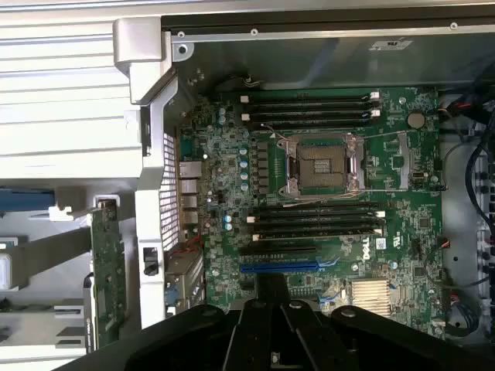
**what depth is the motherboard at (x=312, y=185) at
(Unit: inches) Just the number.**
13.9

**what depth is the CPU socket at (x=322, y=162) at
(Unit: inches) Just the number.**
14.0

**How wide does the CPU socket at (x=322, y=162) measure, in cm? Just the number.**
8.5

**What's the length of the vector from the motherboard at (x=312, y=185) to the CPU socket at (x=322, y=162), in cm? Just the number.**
3.0

